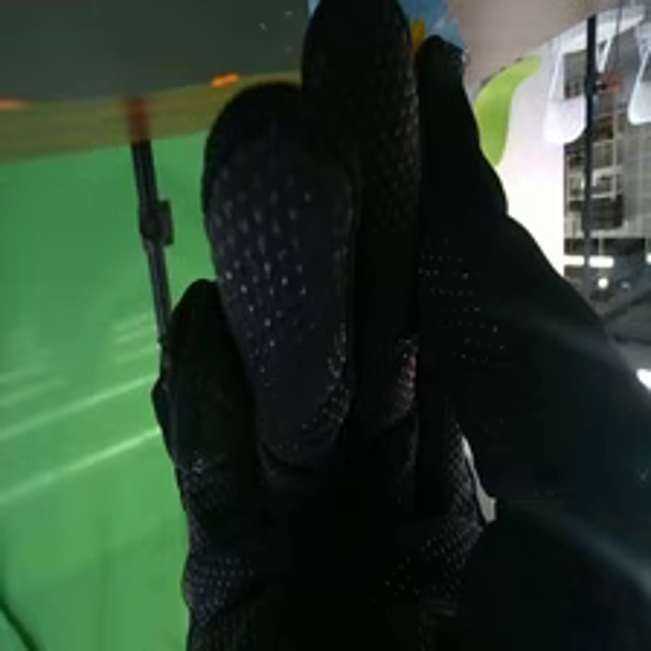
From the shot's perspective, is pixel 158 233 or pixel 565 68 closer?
pixel 158 233

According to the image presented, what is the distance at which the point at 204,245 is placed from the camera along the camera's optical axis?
1180mm

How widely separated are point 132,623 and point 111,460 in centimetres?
37.4

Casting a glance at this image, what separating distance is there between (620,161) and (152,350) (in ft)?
18.839

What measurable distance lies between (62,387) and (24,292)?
0.196 m

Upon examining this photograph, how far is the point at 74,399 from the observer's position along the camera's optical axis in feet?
3.560

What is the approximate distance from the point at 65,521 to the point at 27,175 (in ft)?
2.120

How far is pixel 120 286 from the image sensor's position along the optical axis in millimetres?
1102

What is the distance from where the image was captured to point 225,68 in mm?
267

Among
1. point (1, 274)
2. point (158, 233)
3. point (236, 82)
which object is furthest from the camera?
point (1, 274)

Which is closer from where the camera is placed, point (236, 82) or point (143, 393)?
point (236, 82)

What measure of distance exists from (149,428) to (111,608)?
1.334 feet

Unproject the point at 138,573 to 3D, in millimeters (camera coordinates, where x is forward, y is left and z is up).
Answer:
(1217, 712, -527)

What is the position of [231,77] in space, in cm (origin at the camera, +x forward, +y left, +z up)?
(28.4, 8.5, 12.0)

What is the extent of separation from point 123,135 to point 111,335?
36.53 inches

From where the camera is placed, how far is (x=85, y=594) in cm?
116.0

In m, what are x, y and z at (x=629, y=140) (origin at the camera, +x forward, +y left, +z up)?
(4.276, -3.940, 1.347)

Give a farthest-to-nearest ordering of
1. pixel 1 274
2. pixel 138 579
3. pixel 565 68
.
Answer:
1. pixel 565 68
2. pixel 138 579
3. pixel 1 274

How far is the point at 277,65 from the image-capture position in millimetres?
286

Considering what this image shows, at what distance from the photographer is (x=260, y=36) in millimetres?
237

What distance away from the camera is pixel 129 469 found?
46.08 inches

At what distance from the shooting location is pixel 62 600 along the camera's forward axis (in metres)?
1.135

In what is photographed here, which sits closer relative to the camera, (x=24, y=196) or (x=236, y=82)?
(x=236, y=82)
